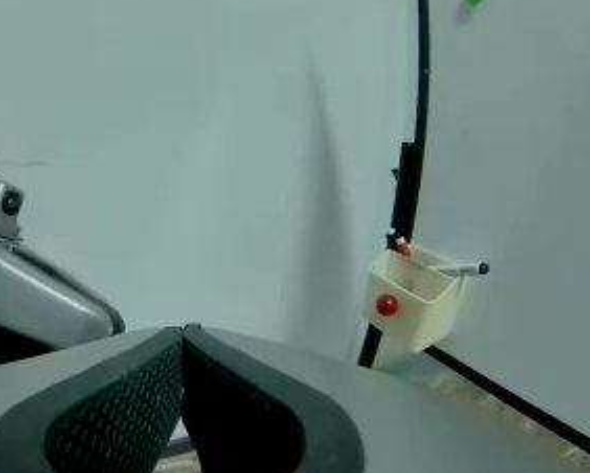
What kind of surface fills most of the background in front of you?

Smooth, pale whiteboard-like panels

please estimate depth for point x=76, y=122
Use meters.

0.523

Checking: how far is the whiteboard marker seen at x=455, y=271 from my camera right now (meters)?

0.486

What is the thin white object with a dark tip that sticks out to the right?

A marker pen

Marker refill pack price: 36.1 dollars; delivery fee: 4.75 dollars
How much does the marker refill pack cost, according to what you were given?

36.1 dollars

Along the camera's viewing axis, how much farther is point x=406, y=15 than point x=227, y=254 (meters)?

0.208

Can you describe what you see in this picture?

Past my dark gripper fingers, a small cream-coloured box holding a marker sits against large pale panels with black edging, with a red ball-like piece on the box's front.

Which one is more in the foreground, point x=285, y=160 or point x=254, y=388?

point x=254, y=388

